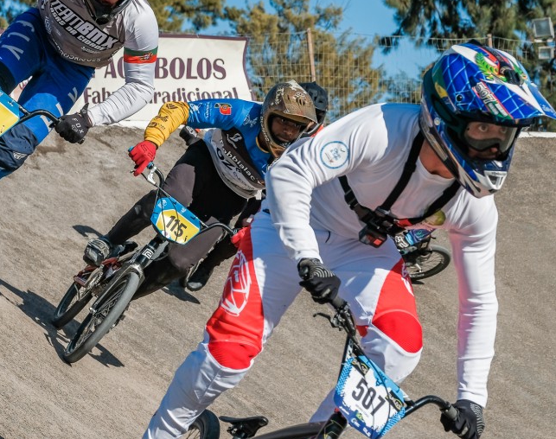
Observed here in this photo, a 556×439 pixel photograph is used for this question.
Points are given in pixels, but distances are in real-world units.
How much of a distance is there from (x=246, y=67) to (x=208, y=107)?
742 centimetres

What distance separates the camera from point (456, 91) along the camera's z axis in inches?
146

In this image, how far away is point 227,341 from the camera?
3.96 metres

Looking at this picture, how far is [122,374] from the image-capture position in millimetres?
7284

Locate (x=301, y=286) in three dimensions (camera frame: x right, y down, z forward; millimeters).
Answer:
(90, 260, 3863)

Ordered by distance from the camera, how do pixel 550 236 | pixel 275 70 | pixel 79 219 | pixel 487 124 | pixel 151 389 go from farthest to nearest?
pixel 275 70 > pixel 550 236 > pixel 79 219 > pixel 151 389 > pixel 487 124

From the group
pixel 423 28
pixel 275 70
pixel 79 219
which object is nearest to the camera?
pixel 79 219

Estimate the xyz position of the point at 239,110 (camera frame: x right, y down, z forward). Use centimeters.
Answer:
(-29, -83, 749)

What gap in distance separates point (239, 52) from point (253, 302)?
11.2 metres

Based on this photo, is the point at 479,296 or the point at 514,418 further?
the point at 514,418

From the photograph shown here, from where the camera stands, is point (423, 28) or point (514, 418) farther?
point (423, 28)

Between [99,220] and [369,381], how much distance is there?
26.5ft

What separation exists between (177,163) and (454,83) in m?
4.16

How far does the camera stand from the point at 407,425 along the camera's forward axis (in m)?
8.03

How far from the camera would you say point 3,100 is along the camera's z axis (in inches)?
244

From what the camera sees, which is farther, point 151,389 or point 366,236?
point 151,389

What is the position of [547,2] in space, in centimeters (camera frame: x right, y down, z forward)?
(780, -630, 2906)

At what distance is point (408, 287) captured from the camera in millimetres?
4272

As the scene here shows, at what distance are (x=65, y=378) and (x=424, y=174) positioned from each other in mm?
3503

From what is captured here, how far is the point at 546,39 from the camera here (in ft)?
54.5

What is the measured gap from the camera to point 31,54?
22.5 ft

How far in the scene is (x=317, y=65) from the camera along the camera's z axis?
1737 cm

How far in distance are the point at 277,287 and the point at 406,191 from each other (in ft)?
2.15
